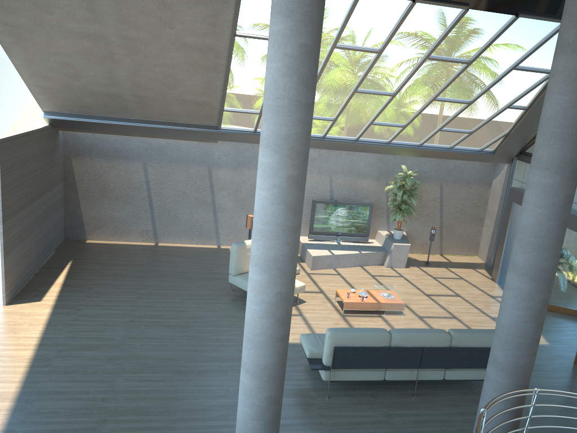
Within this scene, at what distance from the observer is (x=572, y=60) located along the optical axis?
3.88m

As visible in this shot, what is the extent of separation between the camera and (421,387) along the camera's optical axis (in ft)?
23.4

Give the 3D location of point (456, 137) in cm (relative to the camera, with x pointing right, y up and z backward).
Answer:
(373, 174, -1107)

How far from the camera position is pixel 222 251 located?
12.1m

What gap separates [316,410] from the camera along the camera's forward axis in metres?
6.38

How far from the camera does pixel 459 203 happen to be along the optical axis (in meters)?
13.4

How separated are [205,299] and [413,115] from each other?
5.43m

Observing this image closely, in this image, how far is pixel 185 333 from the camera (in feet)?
26.3

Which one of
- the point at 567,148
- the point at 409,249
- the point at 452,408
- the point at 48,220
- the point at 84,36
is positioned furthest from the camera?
the point at 409,249

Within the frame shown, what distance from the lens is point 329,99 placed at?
9357 mm

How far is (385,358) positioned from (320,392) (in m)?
1.00

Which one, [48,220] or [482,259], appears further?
[482,259]

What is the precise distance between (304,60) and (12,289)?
744cm

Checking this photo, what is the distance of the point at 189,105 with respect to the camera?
9728 mm

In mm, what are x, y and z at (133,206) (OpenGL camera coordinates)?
(-3702, 250, -11961)

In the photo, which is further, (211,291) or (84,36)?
(211,291)

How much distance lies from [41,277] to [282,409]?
5841 mm

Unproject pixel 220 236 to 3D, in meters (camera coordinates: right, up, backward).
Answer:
(-1.70, -0.50, -12.51)

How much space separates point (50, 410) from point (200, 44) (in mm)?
5467

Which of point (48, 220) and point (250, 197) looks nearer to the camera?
point (48, 220)

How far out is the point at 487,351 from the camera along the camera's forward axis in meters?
6.92

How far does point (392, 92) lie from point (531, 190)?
5263 millimetres

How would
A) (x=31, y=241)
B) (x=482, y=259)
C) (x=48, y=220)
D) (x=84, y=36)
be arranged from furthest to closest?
1. (x=482, y=259)
2. (x=48, y=220)
3. (x=31, y=241)
4. (x=84, y=36)
